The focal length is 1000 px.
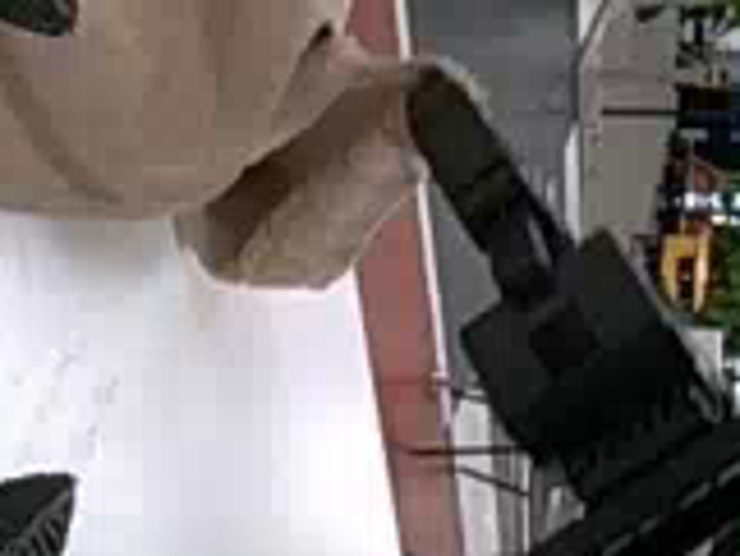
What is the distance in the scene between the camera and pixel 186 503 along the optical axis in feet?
1.765

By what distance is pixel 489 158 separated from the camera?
0.342 m

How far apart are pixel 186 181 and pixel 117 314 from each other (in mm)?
109

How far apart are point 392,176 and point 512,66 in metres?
4.660

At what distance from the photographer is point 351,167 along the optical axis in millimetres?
430

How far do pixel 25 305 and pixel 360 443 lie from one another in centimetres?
40.5

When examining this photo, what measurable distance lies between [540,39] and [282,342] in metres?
5.221

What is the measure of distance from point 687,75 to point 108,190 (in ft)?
33.137

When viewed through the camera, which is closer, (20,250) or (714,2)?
(20,250)

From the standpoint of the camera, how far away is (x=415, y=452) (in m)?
3.632

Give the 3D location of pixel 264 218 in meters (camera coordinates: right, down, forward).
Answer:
(-0.046, -0.027, 0.447)

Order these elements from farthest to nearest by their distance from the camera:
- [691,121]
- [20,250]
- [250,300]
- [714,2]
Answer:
[691,121], [714,2], [250,300], [20,250]

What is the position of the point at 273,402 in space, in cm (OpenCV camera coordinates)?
(-5.8, 7.7, 63.1)

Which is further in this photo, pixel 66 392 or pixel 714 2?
pixel 714 2

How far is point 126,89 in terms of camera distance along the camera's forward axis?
380mm

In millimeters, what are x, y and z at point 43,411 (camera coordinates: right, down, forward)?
(-133, 55, 425)

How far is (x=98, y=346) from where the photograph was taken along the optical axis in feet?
1.504

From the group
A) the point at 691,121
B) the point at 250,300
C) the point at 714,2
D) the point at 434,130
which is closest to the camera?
the point at 434,130

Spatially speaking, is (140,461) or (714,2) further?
(714,2)

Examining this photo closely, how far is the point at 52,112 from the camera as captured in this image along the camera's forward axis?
0.370 m

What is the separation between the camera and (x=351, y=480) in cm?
75.9

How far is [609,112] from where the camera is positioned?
755.6 centimetres

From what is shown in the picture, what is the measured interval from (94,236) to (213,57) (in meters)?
0.109
